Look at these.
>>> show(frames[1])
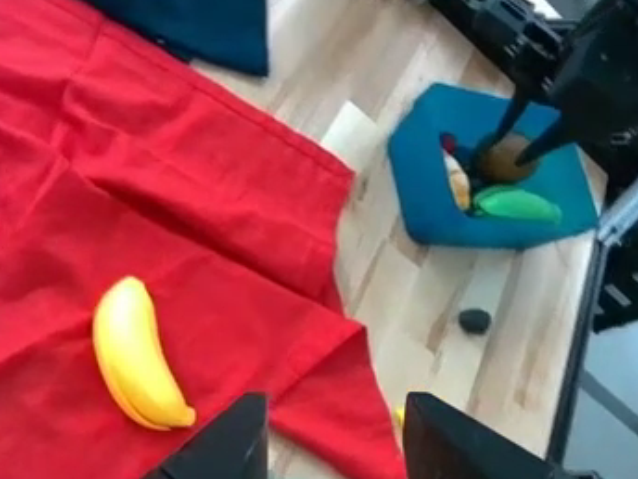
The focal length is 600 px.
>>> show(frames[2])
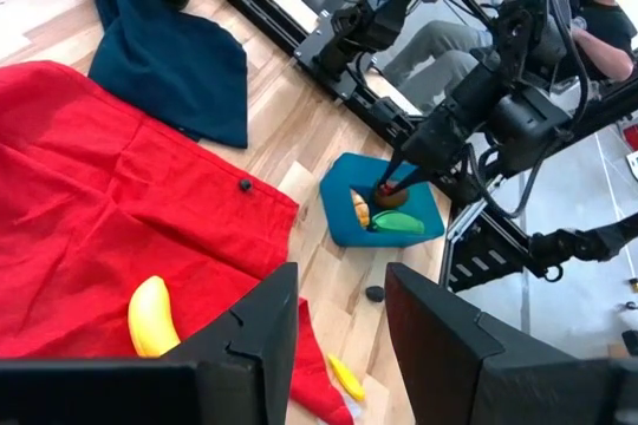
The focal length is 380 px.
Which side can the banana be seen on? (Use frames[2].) Left.
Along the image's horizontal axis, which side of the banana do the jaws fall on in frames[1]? Right.
